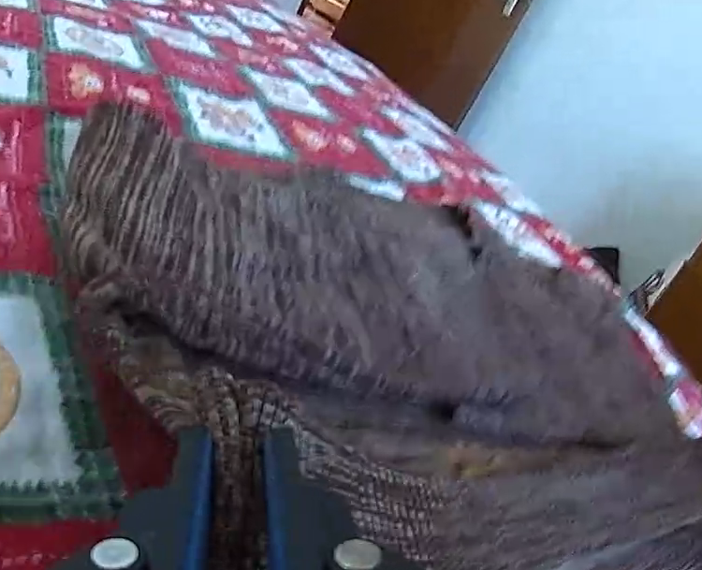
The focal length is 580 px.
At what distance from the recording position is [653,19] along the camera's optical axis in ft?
5.658

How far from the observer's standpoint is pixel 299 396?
212 mm

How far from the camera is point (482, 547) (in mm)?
197

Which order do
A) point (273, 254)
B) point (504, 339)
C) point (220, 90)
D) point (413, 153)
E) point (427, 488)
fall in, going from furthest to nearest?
1. point (413, 153)
2. point (220, 90)
3. point (504, 339)
4. point (273, 254)
5. point (427, 488)

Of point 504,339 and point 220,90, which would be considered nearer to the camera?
point 504,339

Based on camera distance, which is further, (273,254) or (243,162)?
(243,162)

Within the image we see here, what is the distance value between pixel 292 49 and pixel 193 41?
18.7 cm

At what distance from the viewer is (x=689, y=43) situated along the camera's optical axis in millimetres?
1637

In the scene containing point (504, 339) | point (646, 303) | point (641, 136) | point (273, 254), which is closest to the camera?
point (273, 254)

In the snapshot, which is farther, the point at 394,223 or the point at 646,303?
the point at 646,303

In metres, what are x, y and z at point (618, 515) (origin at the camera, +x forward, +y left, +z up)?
(0.259, -0.144, -0.116)

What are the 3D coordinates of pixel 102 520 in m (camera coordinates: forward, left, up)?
(0.133, 0.064, -0.064)

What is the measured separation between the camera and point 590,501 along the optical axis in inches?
10.05

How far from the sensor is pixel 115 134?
0.254m

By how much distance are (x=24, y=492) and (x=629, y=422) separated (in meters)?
0.343

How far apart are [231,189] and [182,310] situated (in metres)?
0.107

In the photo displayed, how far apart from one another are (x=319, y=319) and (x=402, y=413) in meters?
0.055

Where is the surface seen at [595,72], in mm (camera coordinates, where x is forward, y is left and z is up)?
(1911, -948, 780)

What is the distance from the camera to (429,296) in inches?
12.66

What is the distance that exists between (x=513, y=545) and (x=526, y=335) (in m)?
0.164

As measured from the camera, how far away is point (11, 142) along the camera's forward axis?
0.803 ft

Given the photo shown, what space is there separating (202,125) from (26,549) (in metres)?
0.313

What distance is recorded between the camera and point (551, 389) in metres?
0.312
